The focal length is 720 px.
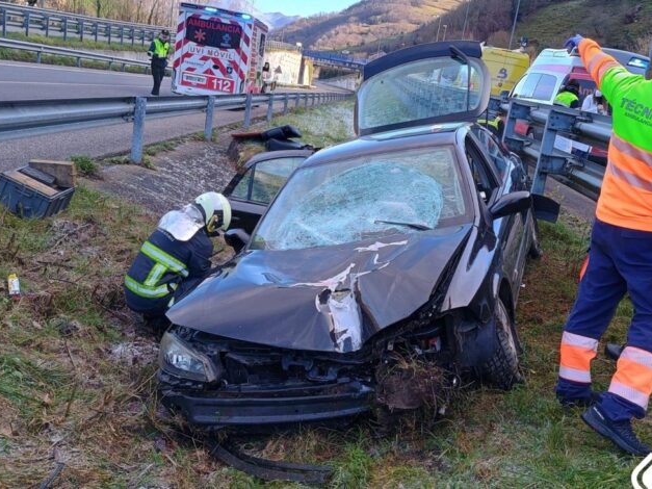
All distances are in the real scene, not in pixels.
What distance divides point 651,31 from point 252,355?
2204 inches

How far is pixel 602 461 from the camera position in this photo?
10.6 ft

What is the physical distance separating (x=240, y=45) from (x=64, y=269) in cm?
1529

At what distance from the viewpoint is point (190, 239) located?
4813mm

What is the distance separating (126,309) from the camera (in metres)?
5.05

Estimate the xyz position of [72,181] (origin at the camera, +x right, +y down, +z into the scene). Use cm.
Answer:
(-222, -55, 636)

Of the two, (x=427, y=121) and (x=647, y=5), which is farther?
(x=647, y=5)

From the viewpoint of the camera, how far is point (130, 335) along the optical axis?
15.6ft

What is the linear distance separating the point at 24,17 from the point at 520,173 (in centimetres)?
2578

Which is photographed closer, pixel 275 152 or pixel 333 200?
pixel 333 200

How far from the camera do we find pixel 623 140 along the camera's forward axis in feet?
11.9

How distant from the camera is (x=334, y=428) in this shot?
353 cm

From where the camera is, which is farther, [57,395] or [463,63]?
[463,63]

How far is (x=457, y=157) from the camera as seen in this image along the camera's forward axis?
4.63 m

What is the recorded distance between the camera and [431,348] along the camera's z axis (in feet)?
12.0

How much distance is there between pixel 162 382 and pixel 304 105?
22.6 meters

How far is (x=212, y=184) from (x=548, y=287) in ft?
17.1

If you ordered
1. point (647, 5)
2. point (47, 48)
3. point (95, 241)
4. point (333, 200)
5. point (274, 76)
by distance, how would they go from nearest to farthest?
1. point (333, 200)
2. point (95, 241)
3. point (47, 48)
4. point (274, 76)
5. point (647, 5)

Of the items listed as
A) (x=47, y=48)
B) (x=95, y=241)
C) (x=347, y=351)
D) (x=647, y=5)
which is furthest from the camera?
(x=647, y=5)

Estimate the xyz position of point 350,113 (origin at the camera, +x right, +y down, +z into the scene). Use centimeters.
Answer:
(91, -474, 2598)

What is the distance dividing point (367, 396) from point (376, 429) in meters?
0.27

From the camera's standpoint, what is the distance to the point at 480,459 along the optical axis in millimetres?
3292

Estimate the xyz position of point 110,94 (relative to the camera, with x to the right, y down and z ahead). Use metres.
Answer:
(-5.07, -3.55, 17.12)
